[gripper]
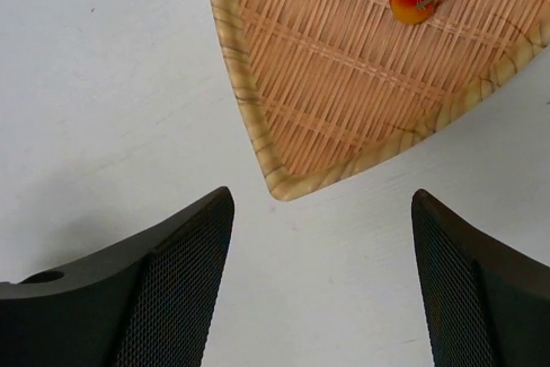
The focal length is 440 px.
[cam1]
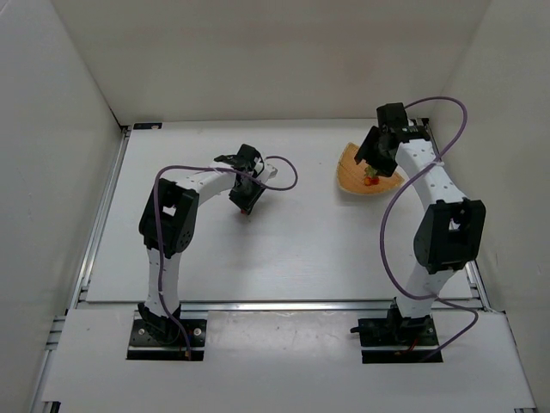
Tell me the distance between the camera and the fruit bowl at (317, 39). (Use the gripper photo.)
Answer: 265 mm.
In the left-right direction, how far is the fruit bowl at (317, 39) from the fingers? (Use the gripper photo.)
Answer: 8 mm to the left.
